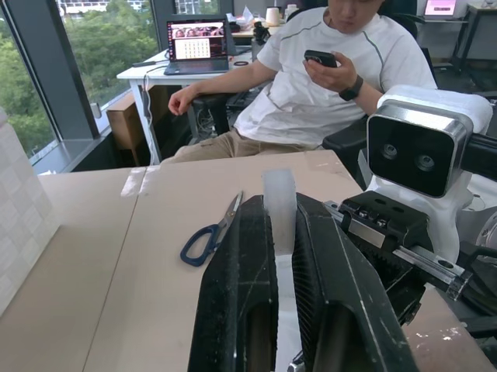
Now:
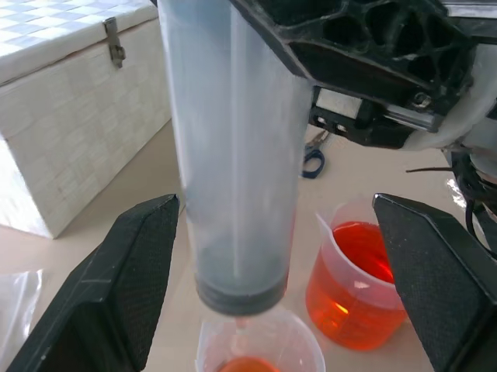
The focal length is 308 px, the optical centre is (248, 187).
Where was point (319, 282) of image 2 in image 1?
out of view
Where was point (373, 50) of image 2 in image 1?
moved
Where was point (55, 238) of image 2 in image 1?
out of view
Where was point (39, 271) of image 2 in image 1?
out of view
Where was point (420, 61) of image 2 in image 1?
moved
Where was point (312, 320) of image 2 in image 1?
out of view
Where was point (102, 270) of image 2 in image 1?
on the gripper
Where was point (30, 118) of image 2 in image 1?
out of view
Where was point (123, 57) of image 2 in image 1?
out of view
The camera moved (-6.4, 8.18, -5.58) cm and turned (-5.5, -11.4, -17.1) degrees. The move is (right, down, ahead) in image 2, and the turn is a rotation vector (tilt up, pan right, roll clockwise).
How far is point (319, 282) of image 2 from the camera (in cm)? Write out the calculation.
In image 1: out of view, so can't triangulate
Depth ≈ 23.2 cm
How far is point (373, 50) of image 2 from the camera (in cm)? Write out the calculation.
In image 1: it moved, so can't triangulate
Depth ≈ 6.5 cm
